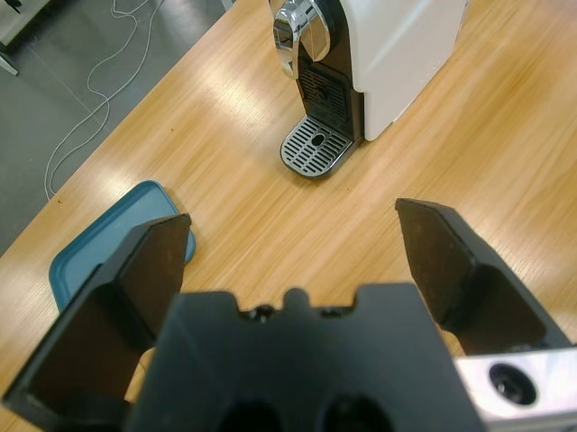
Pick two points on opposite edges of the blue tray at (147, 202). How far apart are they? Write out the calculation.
True span: about 23.8 cm
Edges: (51, 286), (165, 193)
Span in the image = sqrt((165 - 51)^2 + (286 - 193)^2) = 147 px
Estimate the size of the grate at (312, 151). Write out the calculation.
True span: about 7.3 cm
Edges: (300, 173), (328, 127)
Span in the image = sqrt((328 - 300)^2 + (173 - 127)^2) = 54 px
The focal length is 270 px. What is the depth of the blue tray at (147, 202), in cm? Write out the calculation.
Distance = focal length * true span / span in the image = 270 * 23.8 / 147 = 43.7 cm
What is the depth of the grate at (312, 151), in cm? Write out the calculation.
Distance = focal length * true span / span in the image = 270 * 7.3 / 54 = 36.5 cm
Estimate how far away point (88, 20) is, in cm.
215.2
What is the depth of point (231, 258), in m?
0.371
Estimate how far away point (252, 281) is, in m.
0.354
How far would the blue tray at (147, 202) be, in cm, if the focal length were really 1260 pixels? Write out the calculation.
Distance = focal length * true span / span in the image = 1260 * 23.8 / 147 = 204.0 cm
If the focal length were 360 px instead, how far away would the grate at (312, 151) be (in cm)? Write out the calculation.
Distance = focal length * true span / span in the image = 360 * 7.3 / 54 = 48.7 cm
